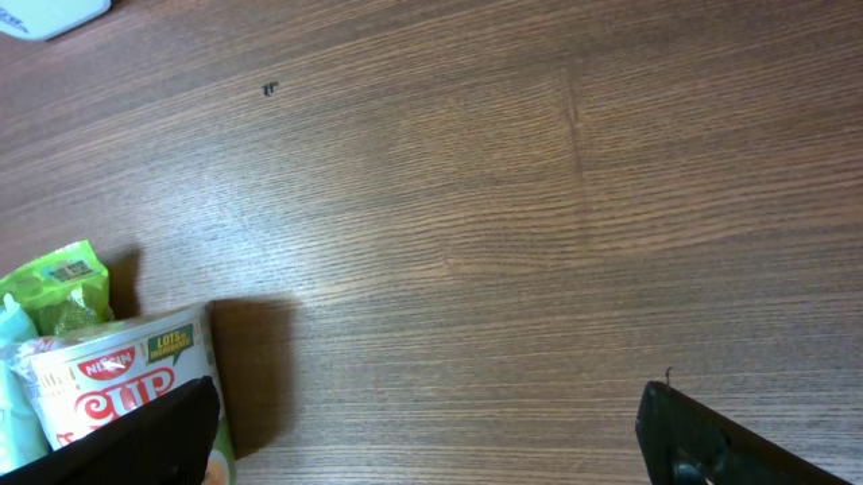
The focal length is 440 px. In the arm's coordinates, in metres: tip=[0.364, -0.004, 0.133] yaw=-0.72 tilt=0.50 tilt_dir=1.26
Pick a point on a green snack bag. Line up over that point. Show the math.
Green snack bag: pixel (58, 284)
Where the gripper would land: (486, 313)
Error right in the picture: about -0.276 m
Error up in the picture: about 0.010 m
Picture right, in the arm's axes = (cos(yaw), sin(yaw)) = (cos(-0.72), sin(-0.72)) = (0.752, -0.659)
Picture up, in the arm's axes = (-sin(yaw), cos(yaw)) = (0.659, 0.752)
Move = error right * picture right + error up * picture up = -0.276 * (0.752, -0.659) + 0.010 * (0.659, 0.752) = (-0.201, 0.189) m
Target = tip + move = (0.364, -0.004) + (-0.201, 0.189) = (0.163, 0.185) m
Distance to move = sqrt((-0.201)^2 + 0.189^2) = 0.276 m
Lined up before moving (within 0.02 m)? 0.276 >= 0.02, so no
